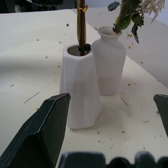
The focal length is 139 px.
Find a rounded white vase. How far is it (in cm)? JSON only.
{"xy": [110, 66], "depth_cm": 26.9}
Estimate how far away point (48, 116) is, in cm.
6.5
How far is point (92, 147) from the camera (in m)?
0.229
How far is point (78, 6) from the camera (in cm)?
15.1
